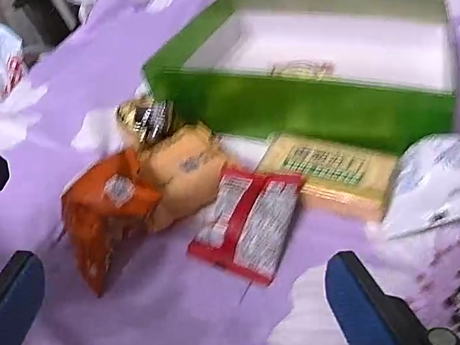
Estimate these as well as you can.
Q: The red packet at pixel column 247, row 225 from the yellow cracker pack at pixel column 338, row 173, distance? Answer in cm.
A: roughly 7.9 cm
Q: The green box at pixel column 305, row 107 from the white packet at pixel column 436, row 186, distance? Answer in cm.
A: roughly 11.8 cm
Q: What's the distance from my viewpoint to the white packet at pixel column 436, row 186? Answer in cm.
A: roughly 21.4 cm
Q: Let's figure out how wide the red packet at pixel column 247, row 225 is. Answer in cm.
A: roughly 5.6 cm
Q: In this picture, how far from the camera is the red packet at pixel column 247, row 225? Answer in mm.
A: roughly 253 mm
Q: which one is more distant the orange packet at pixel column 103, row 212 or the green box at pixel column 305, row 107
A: the green box
